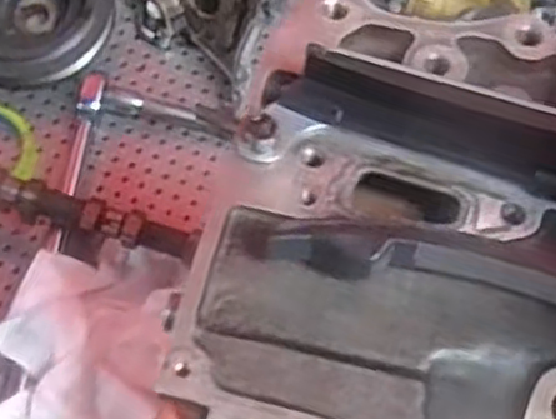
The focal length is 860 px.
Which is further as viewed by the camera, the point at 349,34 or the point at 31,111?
the point at 31,111

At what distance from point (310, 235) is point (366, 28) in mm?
106

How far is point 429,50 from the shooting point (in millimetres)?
328

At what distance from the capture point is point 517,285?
27.4 centimetres

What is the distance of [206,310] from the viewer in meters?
0.28

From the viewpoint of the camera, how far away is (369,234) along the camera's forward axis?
270 mm

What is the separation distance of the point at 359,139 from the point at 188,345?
0.10m

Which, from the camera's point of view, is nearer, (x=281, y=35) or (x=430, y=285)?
(x=430, y=285)

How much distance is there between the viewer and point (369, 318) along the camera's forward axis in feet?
0.93

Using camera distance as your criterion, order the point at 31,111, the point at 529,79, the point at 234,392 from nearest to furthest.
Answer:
the point at 234,392 < the point at 529,79 < the point at 31,111

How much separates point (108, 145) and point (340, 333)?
51.9cm

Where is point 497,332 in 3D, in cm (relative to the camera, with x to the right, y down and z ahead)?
(7.1, 4.0, 28.2)

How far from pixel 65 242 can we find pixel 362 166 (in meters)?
0.43

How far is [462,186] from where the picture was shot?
0.991ft

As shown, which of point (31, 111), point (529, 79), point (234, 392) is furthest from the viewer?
point (31, 111)

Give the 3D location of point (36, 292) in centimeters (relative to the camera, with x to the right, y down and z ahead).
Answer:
(-18.2, 6.2, 64.7)

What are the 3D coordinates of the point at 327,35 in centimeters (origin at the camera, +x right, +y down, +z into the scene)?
(1.9, -6.6, 33.0)

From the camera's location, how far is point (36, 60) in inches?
29.16

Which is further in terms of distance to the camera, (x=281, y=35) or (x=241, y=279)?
(x=281, y=35)

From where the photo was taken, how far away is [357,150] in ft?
1.01

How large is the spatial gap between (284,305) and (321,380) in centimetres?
2.9

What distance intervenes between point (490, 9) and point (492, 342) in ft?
1.63

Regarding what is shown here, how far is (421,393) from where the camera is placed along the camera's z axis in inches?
10.63
